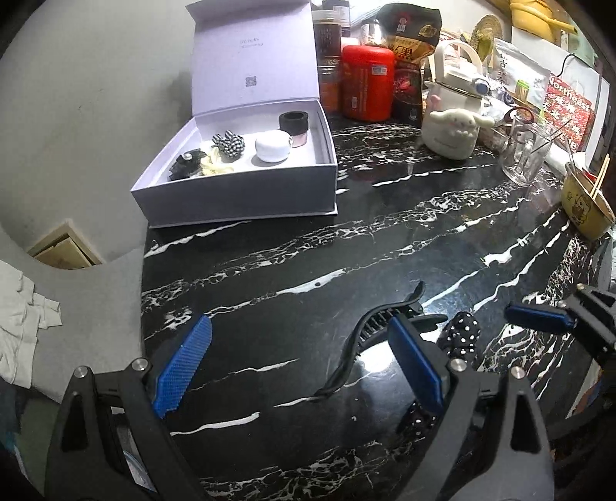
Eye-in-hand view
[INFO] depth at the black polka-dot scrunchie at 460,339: 12.9 cm
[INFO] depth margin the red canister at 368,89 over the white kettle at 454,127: 9.7 cm
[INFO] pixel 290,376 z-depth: 14.6 cm
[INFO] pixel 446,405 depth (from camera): 4.9 cm
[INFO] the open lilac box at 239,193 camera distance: 21.9 cm
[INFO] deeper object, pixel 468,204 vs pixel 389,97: pixel 389,97
